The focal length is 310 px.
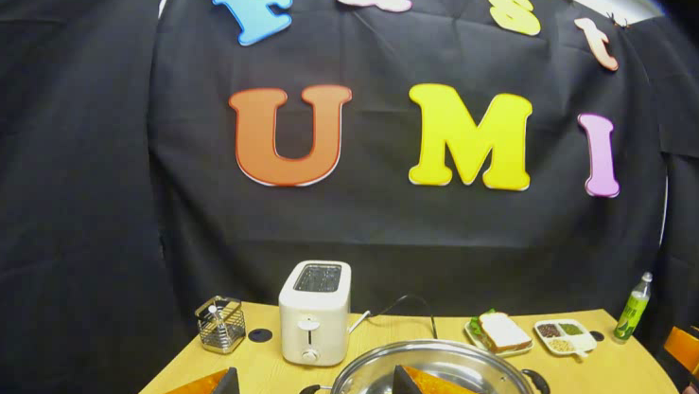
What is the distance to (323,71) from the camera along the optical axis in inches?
28.77

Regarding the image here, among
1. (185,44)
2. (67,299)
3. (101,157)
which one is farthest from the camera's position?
(185,44)

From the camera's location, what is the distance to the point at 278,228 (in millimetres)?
749

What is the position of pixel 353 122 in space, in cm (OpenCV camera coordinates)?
(1.2, -21.1, 73.6)

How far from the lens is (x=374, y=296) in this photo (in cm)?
75.3

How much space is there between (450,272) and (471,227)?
143mm

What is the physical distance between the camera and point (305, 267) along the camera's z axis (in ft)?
2.088

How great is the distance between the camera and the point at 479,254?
73.7 centimetres

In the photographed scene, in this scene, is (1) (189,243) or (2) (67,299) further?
(1) (189,243)

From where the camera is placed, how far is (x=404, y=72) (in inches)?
28.51

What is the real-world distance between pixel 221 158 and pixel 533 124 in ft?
2.795

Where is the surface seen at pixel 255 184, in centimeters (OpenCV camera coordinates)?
(-23.6, -4.1, 74.3)

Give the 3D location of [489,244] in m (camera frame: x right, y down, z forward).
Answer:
(0.374, 0.131, 0.734)

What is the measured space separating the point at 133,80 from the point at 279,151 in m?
0.492

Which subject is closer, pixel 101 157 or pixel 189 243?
pixel 101 157

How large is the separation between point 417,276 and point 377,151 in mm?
374

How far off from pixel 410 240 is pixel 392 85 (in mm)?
449

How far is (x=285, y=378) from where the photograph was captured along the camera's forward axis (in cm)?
42.8

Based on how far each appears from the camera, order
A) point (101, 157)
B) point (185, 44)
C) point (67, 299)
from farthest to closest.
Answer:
point (185, 44), point (101, 157), point (67, 299)

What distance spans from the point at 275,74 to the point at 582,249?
1.023 meters

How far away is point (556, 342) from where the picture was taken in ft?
1.651

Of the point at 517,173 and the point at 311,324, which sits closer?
the point at 311,324

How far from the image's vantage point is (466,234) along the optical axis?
736 millimetres
